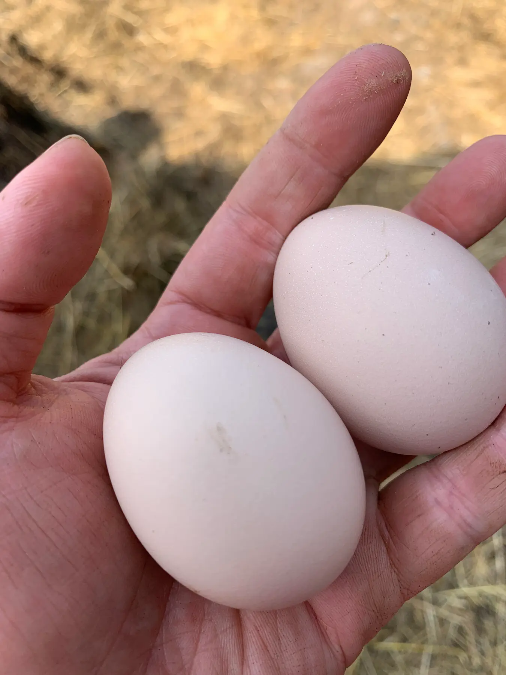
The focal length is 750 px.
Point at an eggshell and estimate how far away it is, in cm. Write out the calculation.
Position in the image: (233, 471)
Endpoints: (138, 351), (324, 587)
Apparent span = √((324 − 138)² + (587 − 351)²) = 300 px
Real span ≈ 5.4 cm
Depth = focal length × real span ÷ apparent span = 750 × 5.4 ÷ 300 = 13.5 cm
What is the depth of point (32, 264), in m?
0.137
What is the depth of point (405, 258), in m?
0.149
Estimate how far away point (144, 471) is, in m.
0.134
